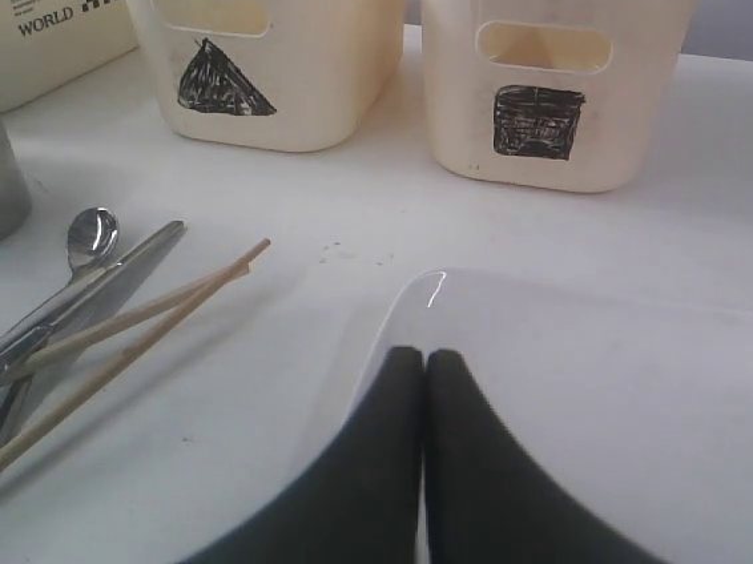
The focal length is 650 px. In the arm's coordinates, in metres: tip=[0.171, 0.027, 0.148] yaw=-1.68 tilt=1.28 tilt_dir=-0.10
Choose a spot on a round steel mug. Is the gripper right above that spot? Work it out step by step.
Round steel mug: at (21, 205)
Where the gripper would land: below the picture
Gap right in the picture ≈ -0.266 m
Gap up in the picture ≈ 0.277 m
Picture right, in the arm's axes = (cos(yaw), sin(yaw)) = (cos(-1.68), sin(-1.68)) = (-0.109, -0.994)
Picture up, in the arm's axes = (-sin(yaw), cos(yaw)) = (0.994, -0.109)
Move = gap right · picture right + gap up · picture up = -0.266 · (-0.109, -0.994) + 0.277 · (0.994, -0.109) = (0.304, 0.234) m
New position = tip + move = (0.171, 0.027) + (0.304, 0.234) = (0.475, 0.261) m
Distance to move = √(0.304² + 0.234²) = 0.384 m
Lined up (within 0.02 m)? 0.384 ≥ 0.02, so no
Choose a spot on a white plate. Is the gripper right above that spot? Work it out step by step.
White plate: at (693, 423)
Where the gripper would land: below the picture
Gap right in the picture ≈ 0.125 m
Gap up in the picture ≈ 0.112 m
Picture right, in the arm's axes = (cos(yaw), sin(yaw)) = (cos(-1.68), sin(-1.68)) = (-0.109, -0.994)
Picture up, in the arm's axes = (-sin(yaw), cos(yaw)) = (0.994, -0.109)
Move = gap right · picture right + gap up · picture up = 0.125 · (-0.109, -0.994) + 0.112 · (0.994, -0.109) = (0.098, -0.136) m
New position = tip + move = (0.171, 0.027) + (0.098, -0.136) = (0.269, -0.109) m
Distance to move = √(0.098² + (-0.136)²) = 0.168 m
Lined up (within 0.02 m)? 0.168 ≥ 0.02, so no
